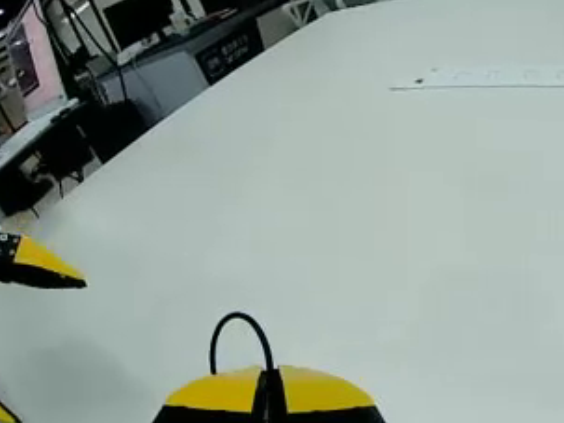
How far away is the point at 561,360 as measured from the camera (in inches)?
5.64

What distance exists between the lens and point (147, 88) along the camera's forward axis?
2.406 meters

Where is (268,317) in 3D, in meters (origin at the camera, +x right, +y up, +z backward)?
(-0.008, -0.067, -0.243)

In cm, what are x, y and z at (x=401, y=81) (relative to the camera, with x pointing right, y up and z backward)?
(15.1, 16.1, -46.1)

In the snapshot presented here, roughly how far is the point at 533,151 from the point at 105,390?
1.187 feet

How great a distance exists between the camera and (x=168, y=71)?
221.3 centimetres

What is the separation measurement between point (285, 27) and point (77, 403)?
2.503 meters

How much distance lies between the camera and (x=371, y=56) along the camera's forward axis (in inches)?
22.73

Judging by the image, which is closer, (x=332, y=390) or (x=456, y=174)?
(x=332, y=390)

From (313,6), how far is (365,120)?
7.335 feet

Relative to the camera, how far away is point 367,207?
294 mm

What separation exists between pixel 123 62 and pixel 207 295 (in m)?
2.637

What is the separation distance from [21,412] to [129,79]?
2.573 meters

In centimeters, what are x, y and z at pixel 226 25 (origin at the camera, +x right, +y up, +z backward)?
(-31.8, 108.6, -211.1)

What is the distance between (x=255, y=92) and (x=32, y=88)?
54.9 centimetres

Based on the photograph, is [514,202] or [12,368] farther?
[12,368]

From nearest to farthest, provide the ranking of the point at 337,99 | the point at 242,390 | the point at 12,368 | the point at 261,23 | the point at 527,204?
1. the point at 242,390
2. the point at 527,204
3. the point at 12,368
4. the point at 337,99
5. the point at 261,23

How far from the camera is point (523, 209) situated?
22.6cm

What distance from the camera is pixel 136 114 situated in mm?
2626

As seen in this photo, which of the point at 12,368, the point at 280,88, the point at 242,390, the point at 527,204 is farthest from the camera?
the point at 280,88

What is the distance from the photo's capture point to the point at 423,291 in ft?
0.701

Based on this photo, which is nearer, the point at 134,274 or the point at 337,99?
the point at 134,274

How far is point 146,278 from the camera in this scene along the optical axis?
326 mm
